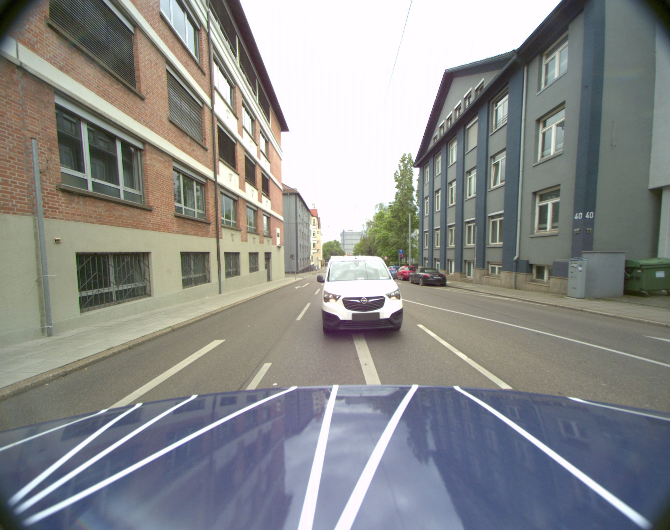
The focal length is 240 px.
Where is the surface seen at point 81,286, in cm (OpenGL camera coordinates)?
(-667, -50, -615)

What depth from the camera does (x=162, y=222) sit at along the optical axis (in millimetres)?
8872

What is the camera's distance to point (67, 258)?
222 inches

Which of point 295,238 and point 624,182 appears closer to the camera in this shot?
point 624,182

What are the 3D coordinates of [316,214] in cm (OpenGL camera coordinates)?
(-651, 1714, -7644)

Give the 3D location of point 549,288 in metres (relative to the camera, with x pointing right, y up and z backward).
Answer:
(10.31, -1.01, -11.37)

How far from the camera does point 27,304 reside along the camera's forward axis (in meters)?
4.93

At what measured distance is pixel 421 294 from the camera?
12696mm

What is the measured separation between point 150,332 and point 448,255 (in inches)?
884

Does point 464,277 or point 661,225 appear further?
point 464,277

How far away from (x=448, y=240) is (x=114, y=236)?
23.0 meters

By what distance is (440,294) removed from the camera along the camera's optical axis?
13.1m

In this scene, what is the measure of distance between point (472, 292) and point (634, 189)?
25.5 feet

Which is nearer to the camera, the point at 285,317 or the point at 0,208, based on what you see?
the point at 0,208

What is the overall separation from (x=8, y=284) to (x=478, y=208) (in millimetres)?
21391

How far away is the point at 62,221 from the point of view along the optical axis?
5.60 m

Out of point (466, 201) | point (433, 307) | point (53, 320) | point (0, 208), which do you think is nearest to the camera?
point (0, 208)

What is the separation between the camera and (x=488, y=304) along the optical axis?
971 cm

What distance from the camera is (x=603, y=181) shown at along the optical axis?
9.80 m

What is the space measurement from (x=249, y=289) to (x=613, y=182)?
1947 cm

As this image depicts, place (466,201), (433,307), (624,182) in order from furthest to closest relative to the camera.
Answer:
(466,201)
(624,182)
(433,307)

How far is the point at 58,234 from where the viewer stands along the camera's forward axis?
5.49m

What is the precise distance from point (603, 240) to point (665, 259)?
7.20 ft
